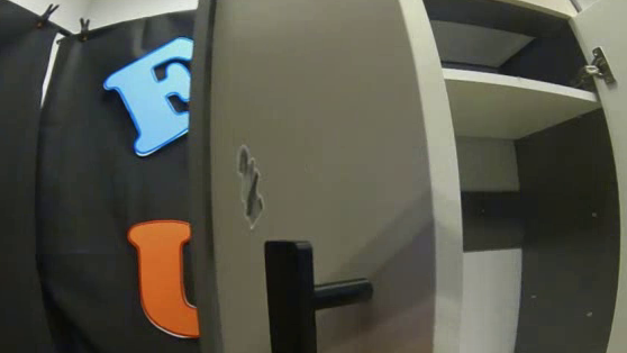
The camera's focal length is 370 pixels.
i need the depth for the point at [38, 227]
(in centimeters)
65.7 cm
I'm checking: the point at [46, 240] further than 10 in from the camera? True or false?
true
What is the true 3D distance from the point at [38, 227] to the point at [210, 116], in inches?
26.6 in
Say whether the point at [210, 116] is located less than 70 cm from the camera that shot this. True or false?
true
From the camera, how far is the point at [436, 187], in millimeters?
115 mm
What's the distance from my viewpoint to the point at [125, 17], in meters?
0.879 m
